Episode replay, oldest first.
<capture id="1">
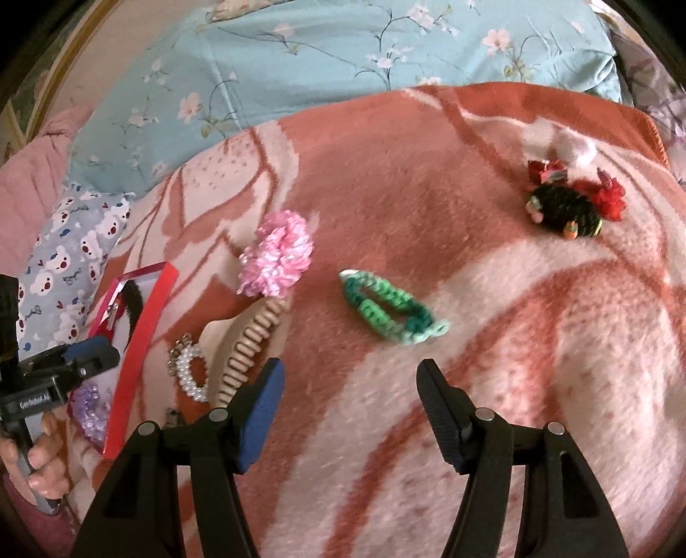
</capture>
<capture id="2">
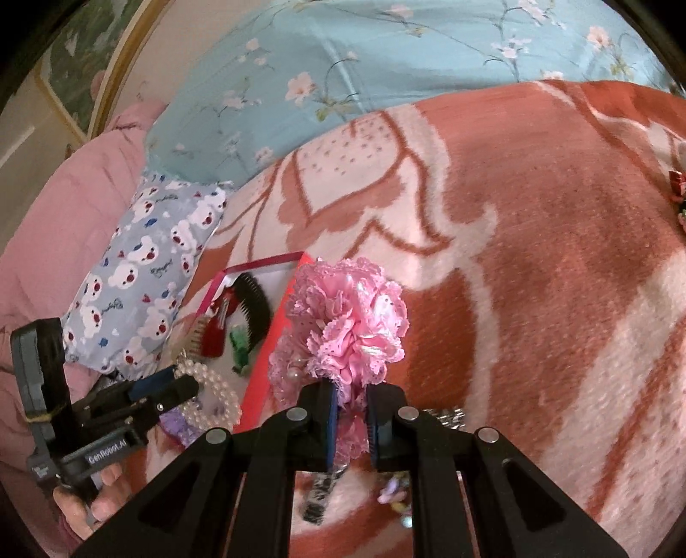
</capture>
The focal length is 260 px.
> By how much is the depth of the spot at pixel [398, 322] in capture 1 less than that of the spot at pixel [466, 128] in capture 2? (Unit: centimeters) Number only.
11.9
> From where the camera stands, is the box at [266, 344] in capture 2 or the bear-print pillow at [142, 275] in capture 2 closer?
box
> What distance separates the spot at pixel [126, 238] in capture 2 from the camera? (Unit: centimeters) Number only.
43.1
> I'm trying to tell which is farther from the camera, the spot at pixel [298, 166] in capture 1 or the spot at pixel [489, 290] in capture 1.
spot at pixel [298, 166] in capture 1
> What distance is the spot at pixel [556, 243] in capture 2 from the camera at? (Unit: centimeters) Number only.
17.3
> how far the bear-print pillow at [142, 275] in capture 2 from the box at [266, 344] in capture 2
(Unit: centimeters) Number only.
39.6
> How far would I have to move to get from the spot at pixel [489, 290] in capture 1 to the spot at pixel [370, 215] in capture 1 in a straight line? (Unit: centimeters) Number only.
13.9
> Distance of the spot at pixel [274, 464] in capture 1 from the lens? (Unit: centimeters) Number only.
14.5
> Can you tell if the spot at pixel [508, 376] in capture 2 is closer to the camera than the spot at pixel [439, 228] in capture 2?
Yes
